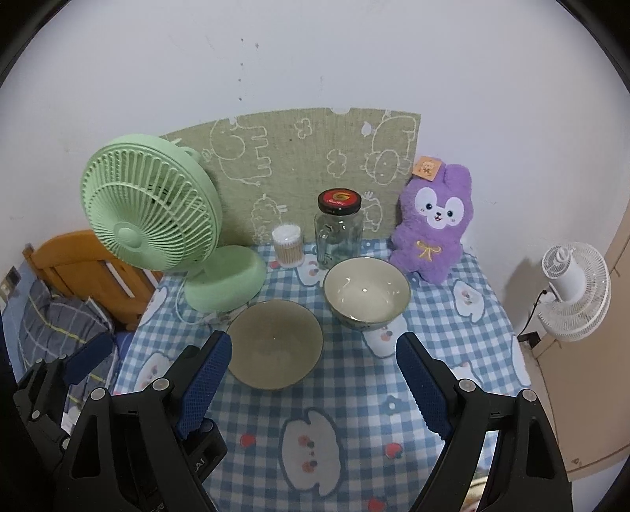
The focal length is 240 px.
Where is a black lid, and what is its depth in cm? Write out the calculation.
Position in the image: (339, 202)
Opposite edges: (317, 202), (361, 202)
Apparent size = 361 − 317 = 44 px
True size ≈ 6.9 cm
Depth = focal length × true size / apparent size = 240 × 6.9 / 44 = 37.6 cm
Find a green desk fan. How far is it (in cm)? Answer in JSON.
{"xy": [153, 224], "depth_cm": 21.9}
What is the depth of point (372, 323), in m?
0.294
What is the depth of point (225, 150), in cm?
37.8
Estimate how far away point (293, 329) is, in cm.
32.3
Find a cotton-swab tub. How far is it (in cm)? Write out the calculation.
Position in the image: (288, 246)
Opposite edges: (284, 223), (292, 266)
Apparent size = √((292 − 284)² + (266 − 223)²) = 44 px
True size ≈ 8.3 cm
Depth = focal length × true size / apparent size = 240 × 8.3 / 44 = 45.3 cm
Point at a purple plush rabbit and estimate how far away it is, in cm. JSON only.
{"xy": [433, 224], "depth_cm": 36.7}
